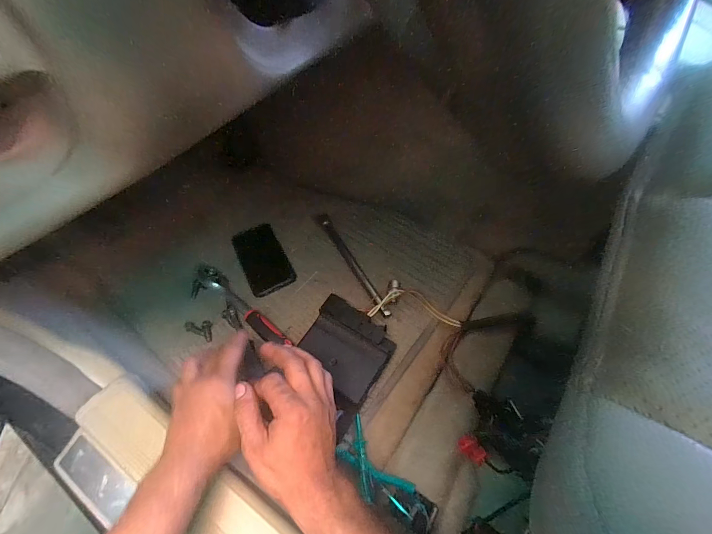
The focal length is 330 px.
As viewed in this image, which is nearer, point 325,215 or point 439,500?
point 439,500

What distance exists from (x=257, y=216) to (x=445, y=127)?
380 mm

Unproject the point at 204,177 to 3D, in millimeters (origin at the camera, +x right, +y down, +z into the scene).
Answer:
(-279, -166, 617)

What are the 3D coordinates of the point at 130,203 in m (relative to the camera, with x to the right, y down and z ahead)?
(-0.391, -0.111, 0.581)

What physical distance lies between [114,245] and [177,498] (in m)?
0.461

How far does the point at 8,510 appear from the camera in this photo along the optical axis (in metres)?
0.603

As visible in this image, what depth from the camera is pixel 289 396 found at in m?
0.313

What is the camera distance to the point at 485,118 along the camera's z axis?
0.536 m

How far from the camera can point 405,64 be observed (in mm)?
553

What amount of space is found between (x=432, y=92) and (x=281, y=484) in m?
0.581

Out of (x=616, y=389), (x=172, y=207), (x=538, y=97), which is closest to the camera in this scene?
(x=616, y=389)

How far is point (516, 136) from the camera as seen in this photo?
0.512 metres

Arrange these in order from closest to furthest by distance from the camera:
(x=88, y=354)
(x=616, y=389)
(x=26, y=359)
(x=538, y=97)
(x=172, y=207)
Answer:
(x=616, y=389), (x=26, y=359), (x=88, y=354), (x=538, y=97), (x=172, y=207)

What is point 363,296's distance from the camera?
1.898 feet

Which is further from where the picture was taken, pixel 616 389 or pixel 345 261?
pixel 345 261

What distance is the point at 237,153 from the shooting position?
0.622 m

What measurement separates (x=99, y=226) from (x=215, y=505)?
0.480 meters

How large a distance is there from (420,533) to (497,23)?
2.256 feet

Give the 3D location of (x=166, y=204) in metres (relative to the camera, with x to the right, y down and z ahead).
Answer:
(-0.343, -0.114, 0.606)

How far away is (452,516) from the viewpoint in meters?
0.426

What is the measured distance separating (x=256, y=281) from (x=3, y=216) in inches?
15.88

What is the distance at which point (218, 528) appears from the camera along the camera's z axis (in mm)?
326

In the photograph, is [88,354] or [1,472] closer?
[88,354]
